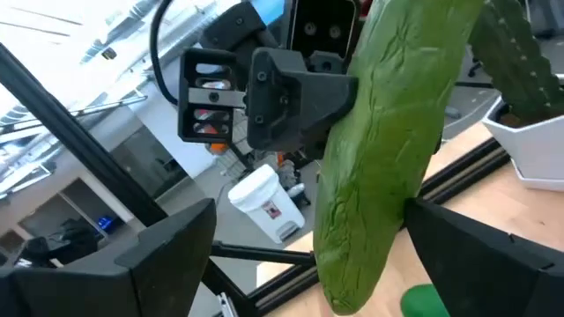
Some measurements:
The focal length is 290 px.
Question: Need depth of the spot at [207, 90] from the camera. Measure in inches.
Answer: About 6.8 inches.

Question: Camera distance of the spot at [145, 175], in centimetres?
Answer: It's roughly 486.6 centimetres from the lens.

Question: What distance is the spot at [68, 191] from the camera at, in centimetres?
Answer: 465.0 centimetres, roughly.

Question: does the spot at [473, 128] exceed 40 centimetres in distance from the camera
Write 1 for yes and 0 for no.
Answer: 1

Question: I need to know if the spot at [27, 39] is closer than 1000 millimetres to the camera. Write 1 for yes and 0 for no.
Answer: 0

